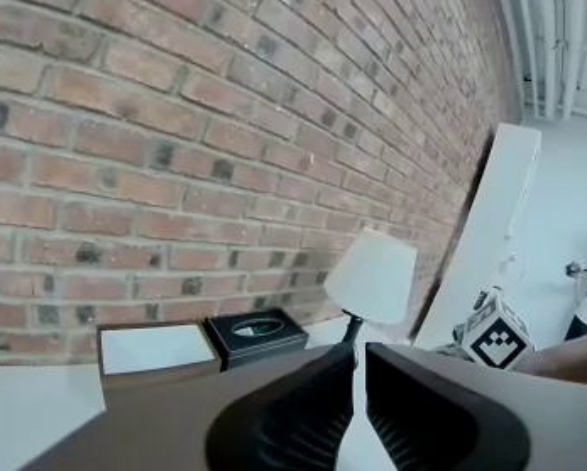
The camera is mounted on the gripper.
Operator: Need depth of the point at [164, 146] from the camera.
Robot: about 39.4 cm
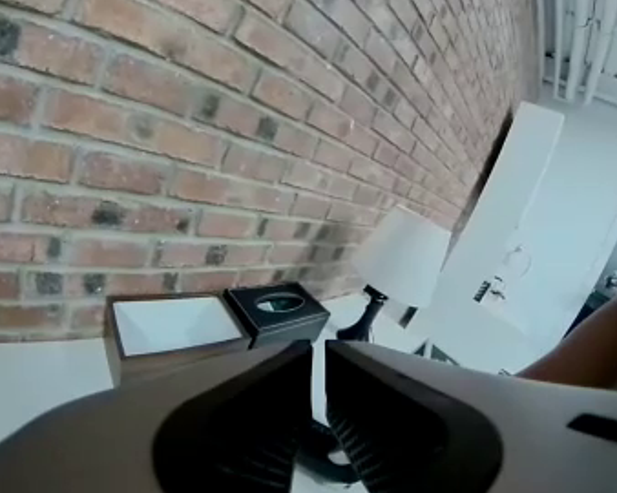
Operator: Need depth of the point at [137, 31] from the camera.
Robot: about 22.4 cm
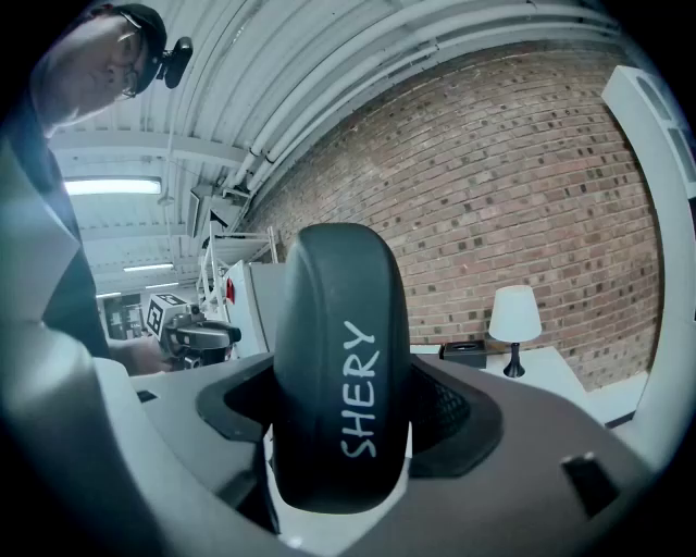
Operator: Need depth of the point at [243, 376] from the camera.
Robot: about 6.1 cm
